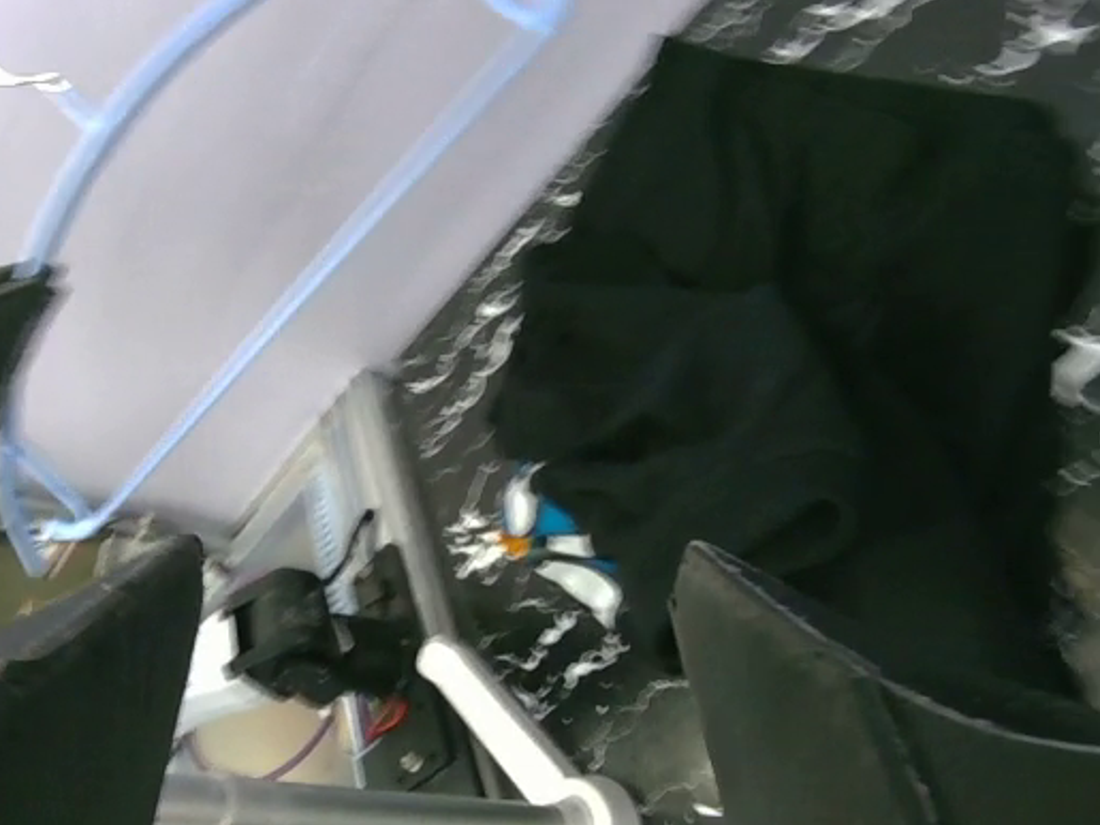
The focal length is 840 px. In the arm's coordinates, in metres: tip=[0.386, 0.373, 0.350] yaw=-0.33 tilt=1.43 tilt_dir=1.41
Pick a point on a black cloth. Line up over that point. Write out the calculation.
Black cloth: at (782, 355)
Spot straight below the gripper: (1035, 741)
Offset right in the picture: about -0.018 m
Offset up in the picture: about 0.148 m
Picture right, in the arm's axes = (cos(yaw), sin(yaw)) = (cos(-0.33), sin(-0.33)) = (0.946, -0.324)
Picture up, in the arm's axes = (-sin(yaw), cos(yaw)) = (0.324, 0.946)
Move = offset right * picture right + offset up * picture up = -0.018 * (0.946, -0.324) + 0.148 * (0.324, 0.946) = (0.031, 0.146) m
Goal = tip + move = (0.386, 0.373) + (0.031, 0.146) = (0.417, 0.519) m
Distance to move = sqrt(0.031^2 + 0.146^2) = 0.149 m
Lined up already (within 0.02 m)? 0.149 >= 0.02, so no
